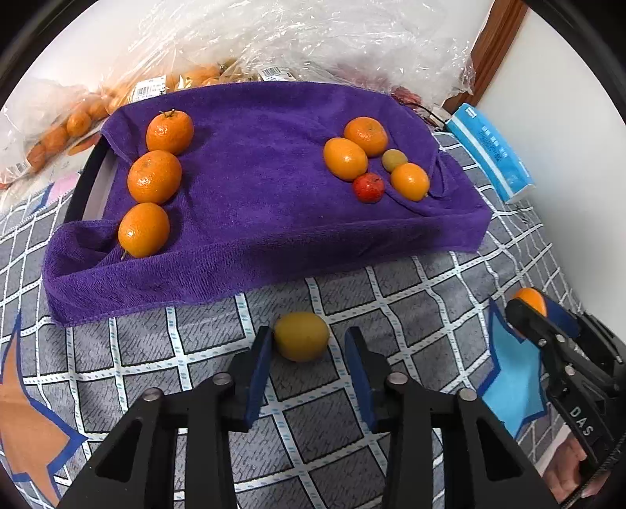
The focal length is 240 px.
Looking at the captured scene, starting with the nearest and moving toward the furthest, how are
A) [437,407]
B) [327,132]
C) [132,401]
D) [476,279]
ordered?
1. [437,407]
2. [132,401]
3. [476,279]
4. [327,132]

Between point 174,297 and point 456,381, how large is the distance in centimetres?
18.7

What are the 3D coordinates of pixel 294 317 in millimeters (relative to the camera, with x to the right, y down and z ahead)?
(-7, 22, 118)

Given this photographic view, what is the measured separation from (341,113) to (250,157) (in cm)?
12.0

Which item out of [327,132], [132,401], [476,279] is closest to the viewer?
[132,401]

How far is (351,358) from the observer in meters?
0.103

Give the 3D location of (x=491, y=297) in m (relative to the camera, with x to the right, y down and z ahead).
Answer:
(0.161, 0.022, 0.167)

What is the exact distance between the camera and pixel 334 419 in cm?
11.3

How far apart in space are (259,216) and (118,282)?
97 mm

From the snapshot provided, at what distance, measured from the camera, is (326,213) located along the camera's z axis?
16.7 centimetres

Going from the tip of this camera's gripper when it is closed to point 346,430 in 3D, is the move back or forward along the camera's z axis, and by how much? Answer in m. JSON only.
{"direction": "back", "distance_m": 0.020}

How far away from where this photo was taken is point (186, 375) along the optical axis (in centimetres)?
10.8

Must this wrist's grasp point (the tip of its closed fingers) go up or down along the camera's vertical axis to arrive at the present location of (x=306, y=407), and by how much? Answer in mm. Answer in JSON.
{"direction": "down", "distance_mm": 37}

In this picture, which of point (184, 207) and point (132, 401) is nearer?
point (132, 401)

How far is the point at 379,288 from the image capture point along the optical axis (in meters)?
0.156

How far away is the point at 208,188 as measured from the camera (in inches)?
6.15

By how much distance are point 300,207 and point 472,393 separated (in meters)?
0.149

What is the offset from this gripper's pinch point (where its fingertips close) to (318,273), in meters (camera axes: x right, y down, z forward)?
(0.006, -0.034, 0.012)

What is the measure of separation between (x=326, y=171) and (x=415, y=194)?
76 millimetres

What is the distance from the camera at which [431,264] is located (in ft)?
0.558

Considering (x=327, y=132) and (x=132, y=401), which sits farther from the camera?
(x=327, y=132)

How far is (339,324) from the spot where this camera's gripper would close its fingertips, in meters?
0.020

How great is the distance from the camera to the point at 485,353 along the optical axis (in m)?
0.147

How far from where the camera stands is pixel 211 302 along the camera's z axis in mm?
127

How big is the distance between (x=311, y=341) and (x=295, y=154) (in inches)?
6.02

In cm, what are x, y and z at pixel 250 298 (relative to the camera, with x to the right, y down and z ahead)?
(-3.2, 1.5, 13.2)

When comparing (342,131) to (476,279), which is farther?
(342,131)
